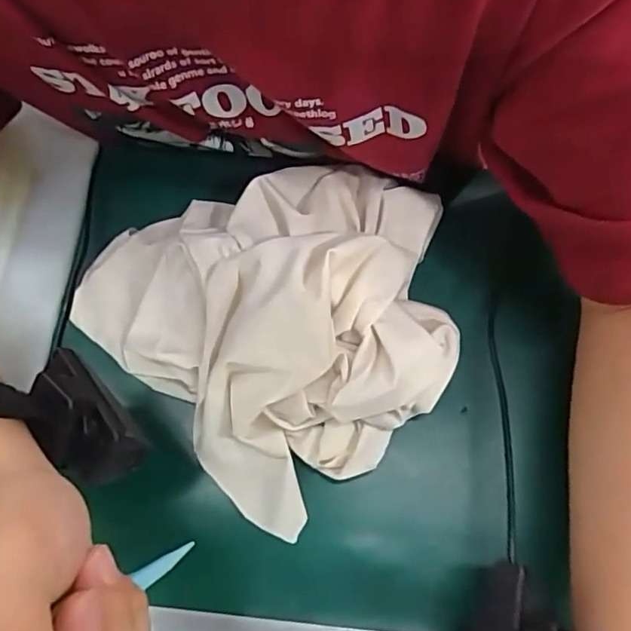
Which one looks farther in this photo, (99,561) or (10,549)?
(99,561)

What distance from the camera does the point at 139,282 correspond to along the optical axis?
0.357m

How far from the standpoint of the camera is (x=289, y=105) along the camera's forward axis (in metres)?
0.274

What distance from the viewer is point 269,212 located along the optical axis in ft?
1.111

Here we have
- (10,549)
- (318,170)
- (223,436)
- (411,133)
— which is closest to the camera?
(10,549)

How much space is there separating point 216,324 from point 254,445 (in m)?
0.074

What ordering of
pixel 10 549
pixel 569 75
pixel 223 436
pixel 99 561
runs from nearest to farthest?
1. pixel 10 549
2. pixel 99 561
3. pixel 569 75
4. pixel 223 436

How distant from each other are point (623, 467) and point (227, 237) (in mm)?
240

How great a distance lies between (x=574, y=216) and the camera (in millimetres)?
264

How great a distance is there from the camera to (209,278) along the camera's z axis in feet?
1.050

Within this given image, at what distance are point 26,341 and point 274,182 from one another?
195mm

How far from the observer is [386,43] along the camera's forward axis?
237mm

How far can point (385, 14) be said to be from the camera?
227 mm

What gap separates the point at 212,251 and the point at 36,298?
0.142 metres

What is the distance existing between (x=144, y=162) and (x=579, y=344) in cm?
31.5

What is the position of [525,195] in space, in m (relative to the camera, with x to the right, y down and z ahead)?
(0.109, -0.062, 0.292)

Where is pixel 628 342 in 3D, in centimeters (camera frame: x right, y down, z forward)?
(16.2, 1.4, 29.1)

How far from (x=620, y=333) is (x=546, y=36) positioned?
158mm

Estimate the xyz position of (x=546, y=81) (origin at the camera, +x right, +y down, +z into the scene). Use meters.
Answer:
(0.095, -0.096, 0.231)

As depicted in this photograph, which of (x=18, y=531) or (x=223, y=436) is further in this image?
(x=223, y=436)

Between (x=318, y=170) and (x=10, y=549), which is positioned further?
(x=318, y=170)

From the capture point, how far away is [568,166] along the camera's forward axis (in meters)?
0.246

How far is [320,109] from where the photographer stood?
0.275 meters
